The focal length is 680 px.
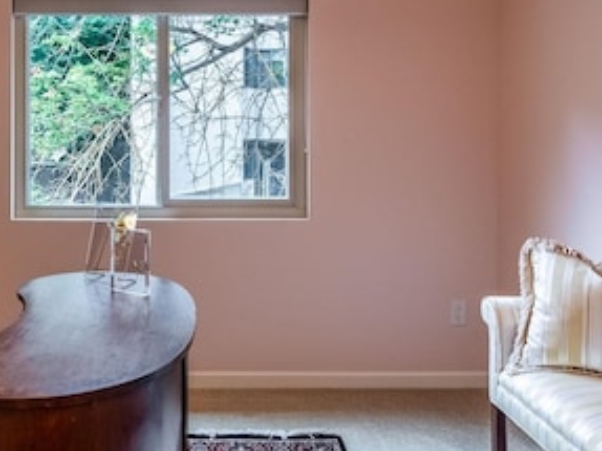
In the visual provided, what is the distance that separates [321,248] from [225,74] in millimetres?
1027

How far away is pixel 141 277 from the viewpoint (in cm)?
217

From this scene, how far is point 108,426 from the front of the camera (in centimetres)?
122

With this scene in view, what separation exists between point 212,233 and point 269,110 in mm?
713

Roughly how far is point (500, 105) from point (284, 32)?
1.15 meters

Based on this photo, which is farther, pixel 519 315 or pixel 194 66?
pixel 194 66

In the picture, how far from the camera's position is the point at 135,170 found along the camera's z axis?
344 centimetres

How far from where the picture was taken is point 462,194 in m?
3.68

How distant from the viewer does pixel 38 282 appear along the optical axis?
2.16m

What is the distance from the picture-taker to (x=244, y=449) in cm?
280

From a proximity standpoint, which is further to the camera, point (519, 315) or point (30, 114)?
point (30, 114)

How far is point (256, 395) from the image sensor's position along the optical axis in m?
3.46

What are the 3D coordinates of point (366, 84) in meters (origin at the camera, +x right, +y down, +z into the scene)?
(0.31, -0.71, 3.53)

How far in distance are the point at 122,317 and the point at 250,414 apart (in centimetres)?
163

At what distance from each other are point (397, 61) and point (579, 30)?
0.84 m

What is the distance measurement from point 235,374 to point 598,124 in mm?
1974

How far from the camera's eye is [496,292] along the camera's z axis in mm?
3741

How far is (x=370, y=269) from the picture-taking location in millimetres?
3609

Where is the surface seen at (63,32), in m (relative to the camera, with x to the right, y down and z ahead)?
(-1.22, -1.00, 3.32)

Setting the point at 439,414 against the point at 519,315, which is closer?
the point at 519,315

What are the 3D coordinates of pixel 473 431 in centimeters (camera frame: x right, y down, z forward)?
(72, 89, 318)
